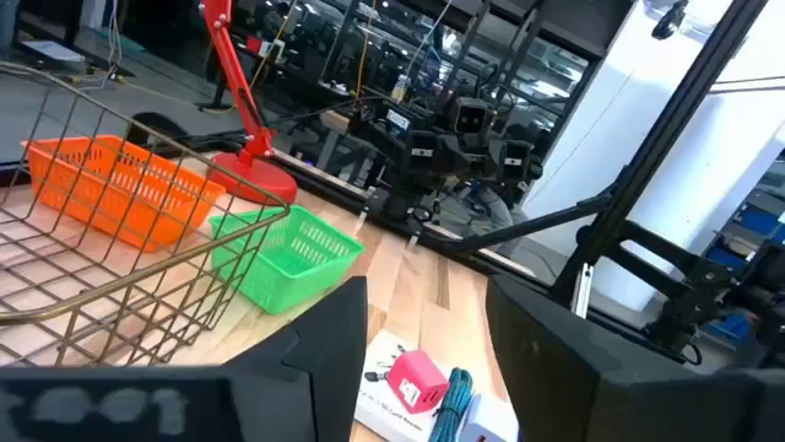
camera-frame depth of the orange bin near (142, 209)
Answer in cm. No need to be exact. Seen from the camera, the orange bin lies at a depth of 38 cm.
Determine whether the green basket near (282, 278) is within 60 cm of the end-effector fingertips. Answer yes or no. Yes.
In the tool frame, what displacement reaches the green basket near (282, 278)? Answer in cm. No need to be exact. In the gripper's frame, the offset from the fingertips to the green basket near (282, 278) is 11 cm left, 11 cm down and 23 cm forward.
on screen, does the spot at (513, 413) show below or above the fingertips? The spot at (513, 413) appears below the fingertips in the image.
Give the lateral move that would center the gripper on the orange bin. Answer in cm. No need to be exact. Laterally, the orange bin lies away from the gripper tips by 26 cm left.
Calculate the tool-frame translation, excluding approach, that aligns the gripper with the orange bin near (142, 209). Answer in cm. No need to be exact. The alignment correction needed for the orange bin near (142, 209) in gripper coordinates is 26 cm left and 6 cm down.
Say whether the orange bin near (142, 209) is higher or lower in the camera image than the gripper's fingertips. The orange bin near (142, 209) is higher in the camera image.
